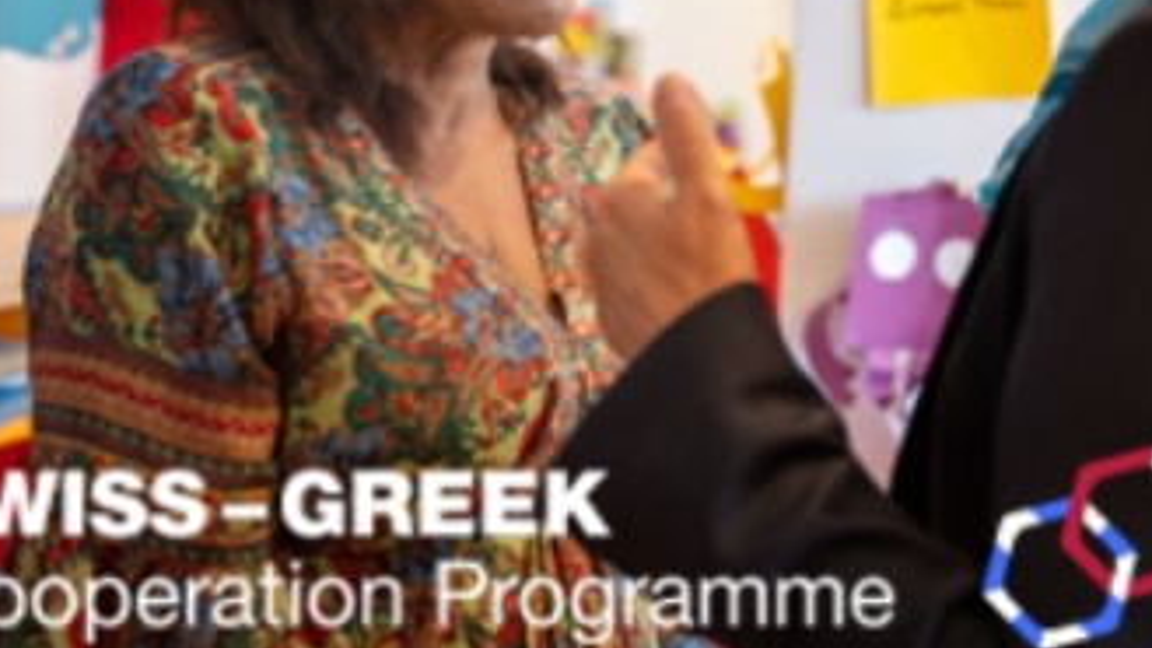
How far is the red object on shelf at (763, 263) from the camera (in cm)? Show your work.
Edges: (751, 211), (777, 314)
True span ≈ 12.3 cm
Span in the image = √((777 − 751)² + (314 − 211)²) = 106 px
Focal length ≈ 1920 px
Distance = focal length × true span ÷ span in the image = 1920 × 12.3 ÷ 106 = 222.8 cm
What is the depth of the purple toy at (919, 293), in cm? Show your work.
Edges: (948, 181), (873, 401)
True span ≈ 21.4 cm
Span in the image = √((948 − 873)² + (401 − 181)²) = 232 px
Distance = focal length × true span ÷ span in the image = 1920 × 21.4 ÷ 232 = 177.1 cm
